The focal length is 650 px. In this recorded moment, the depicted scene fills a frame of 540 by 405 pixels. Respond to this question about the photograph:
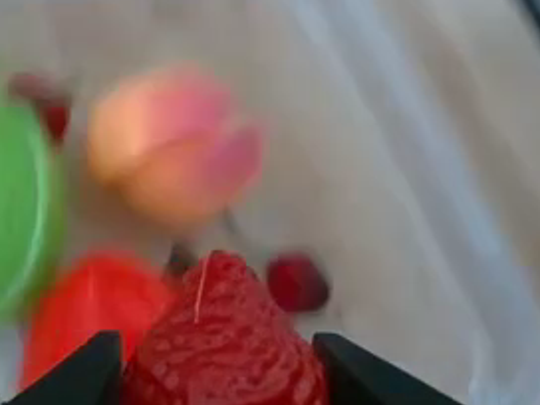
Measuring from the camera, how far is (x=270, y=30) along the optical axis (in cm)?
29.8

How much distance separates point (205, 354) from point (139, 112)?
4.66 inches

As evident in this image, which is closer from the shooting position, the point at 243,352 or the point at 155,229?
the point at 243,352

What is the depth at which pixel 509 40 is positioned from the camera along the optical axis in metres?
0.382

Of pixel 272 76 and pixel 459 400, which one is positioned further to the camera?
pixel 272 76

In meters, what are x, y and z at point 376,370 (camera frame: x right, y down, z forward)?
(0.014, 0.023, 0.092)

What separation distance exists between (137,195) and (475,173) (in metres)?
0.181

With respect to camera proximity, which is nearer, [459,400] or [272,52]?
[459,400]

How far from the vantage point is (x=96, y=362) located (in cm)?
8.8

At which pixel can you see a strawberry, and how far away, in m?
(223,374), 0.088 m

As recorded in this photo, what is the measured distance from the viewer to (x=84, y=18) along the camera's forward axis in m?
0.253

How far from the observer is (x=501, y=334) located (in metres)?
0.189

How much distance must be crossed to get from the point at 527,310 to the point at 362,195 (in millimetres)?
99

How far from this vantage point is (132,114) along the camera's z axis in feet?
0.637

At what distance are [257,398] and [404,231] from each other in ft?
0.661

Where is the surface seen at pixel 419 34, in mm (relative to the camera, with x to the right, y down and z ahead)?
(73, -84, 348)

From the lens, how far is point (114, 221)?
214mm

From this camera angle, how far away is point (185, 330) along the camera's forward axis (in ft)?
0.308
